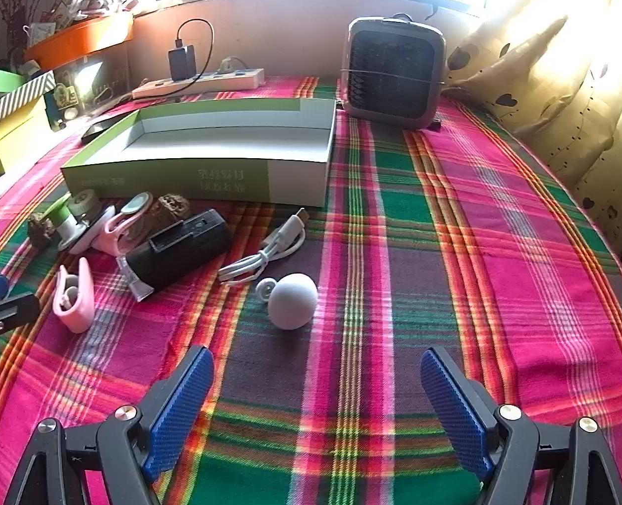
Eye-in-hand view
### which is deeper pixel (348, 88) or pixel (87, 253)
pixel (348, 88)

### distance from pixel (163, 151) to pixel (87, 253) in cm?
~14.9 cm

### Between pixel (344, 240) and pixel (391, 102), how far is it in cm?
~21.7 cm

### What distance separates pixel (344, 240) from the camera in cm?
~18.8 cm

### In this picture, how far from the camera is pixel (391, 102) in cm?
~31.1 cm

